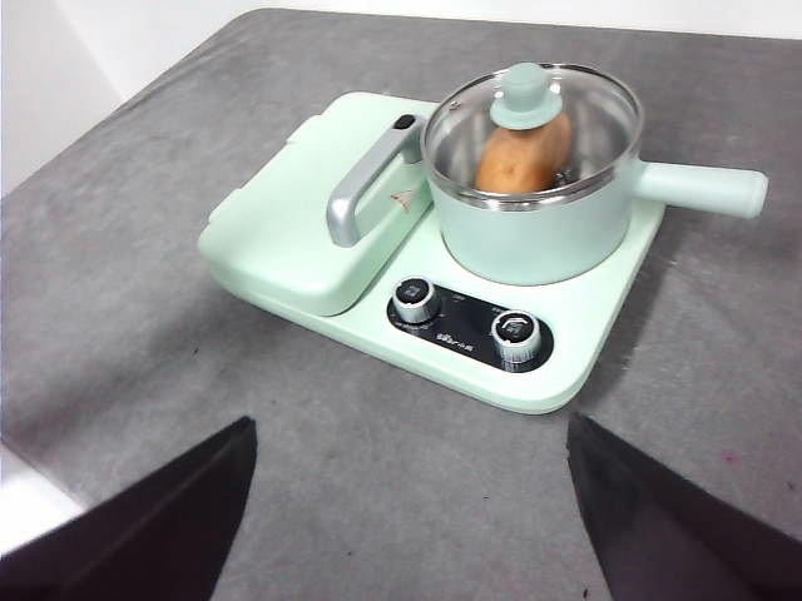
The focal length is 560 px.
Quick check: fingertips to the potato at (524, 159), along the approach axis, how far, in centimetres? -> Approx. 31.4 cm.
Quick check: fingertips to the pot at (539, 226), along the approach axis, how far, in centimetres? -> Approx. 27.0 cm.
Relative to the gripper, is the potato at (524, 159) on the left? -> No
If the jaws kept going straight ahead, would they pass within 4 cm of the pot at (539, 226)? -> No
